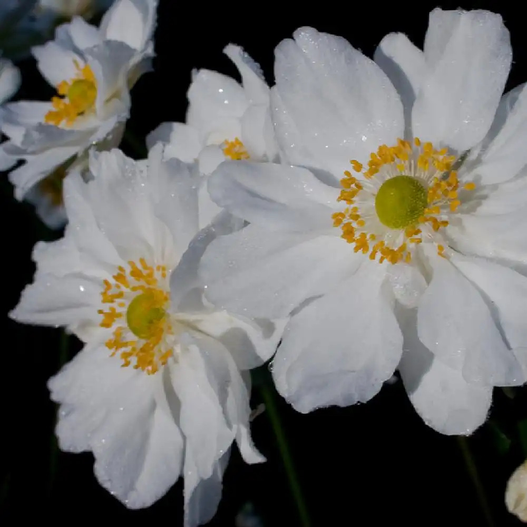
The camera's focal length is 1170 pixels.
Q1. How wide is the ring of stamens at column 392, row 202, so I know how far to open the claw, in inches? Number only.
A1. 0.9

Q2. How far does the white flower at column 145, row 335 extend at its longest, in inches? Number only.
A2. 2.7

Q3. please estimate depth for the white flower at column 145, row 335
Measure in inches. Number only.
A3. 8.4

